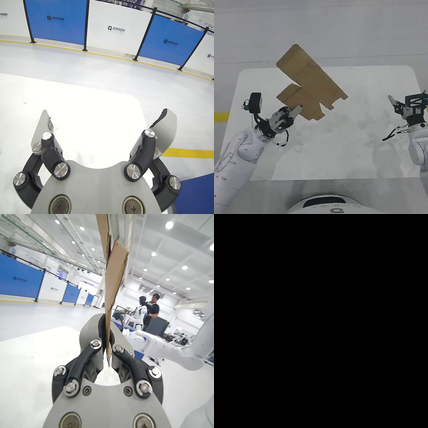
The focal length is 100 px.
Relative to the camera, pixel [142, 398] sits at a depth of 5 cm.
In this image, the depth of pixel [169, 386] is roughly 181 cm.
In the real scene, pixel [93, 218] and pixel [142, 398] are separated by 550 cm, point to point.
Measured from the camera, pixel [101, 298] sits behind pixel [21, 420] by 648 cm.
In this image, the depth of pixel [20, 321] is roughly 171 cm.
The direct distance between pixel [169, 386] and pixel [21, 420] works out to 242 cm.
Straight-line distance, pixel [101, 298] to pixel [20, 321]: 534 cm.
